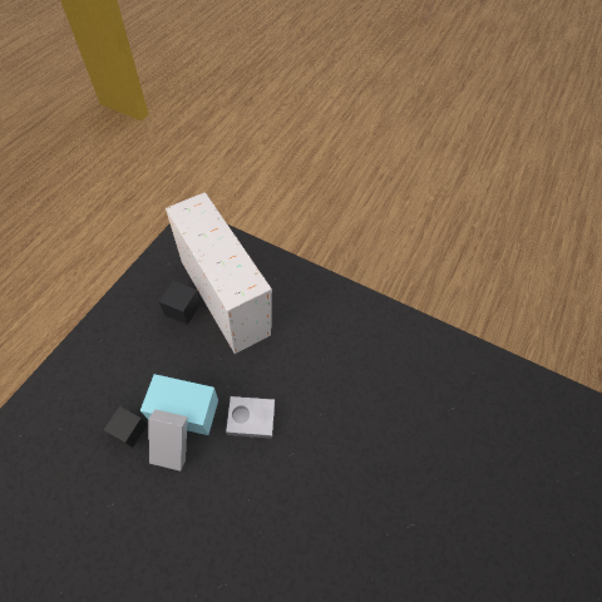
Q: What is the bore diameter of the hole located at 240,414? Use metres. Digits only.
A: 0.03
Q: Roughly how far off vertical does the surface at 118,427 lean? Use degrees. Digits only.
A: 90
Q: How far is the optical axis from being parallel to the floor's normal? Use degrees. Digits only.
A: 31
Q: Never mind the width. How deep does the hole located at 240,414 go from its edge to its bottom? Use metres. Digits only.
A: 0.02
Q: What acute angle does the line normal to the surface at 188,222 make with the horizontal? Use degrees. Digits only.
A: 90
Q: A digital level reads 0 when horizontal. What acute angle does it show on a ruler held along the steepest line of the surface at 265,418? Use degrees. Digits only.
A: 0
